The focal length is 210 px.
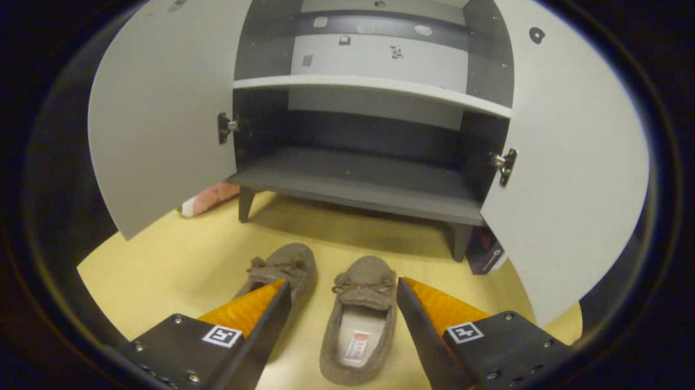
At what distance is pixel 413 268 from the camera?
0.36m

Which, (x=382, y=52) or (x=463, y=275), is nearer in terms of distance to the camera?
(x=463, y=275)

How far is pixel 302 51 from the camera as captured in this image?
475 millimetres

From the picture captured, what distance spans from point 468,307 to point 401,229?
0.38m

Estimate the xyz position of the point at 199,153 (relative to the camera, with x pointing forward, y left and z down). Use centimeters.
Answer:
(26.1, 23.0, -7.5)

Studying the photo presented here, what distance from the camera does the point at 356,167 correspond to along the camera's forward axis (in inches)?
18.31

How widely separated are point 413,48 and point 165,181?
65.1 centimetres

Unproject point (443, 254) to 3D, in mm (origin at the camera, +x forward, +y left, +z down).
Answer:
(394, -204, 143)

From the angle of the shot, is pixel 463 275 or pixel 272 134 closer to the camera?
pixel 463 275

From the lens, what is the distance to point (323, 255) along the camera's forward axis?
1.225 ft

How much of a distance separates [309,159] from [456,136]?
1.319 feet

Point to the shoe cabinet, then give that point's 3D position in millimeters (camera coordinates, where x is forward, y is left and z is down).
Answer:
(367, 181), at (399, -38, -28)

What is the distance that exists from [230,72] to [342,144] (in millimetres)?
375

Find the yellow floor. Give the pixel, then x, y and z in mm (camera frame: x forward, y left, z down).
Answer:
(172, 270), at (265, 327, 161)

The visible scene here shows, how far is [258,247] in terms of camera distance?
14.43 inches

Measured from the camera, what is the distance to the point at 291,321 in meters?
0.24

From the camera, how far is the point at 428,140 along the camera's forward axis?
1.734ft

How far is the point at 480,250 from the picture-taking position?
13.29 inches

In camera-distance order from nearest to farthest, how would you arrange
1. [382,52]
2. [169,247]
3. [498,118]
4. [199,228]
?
[498,118] < [169,247] < [199,228] < [382,52]
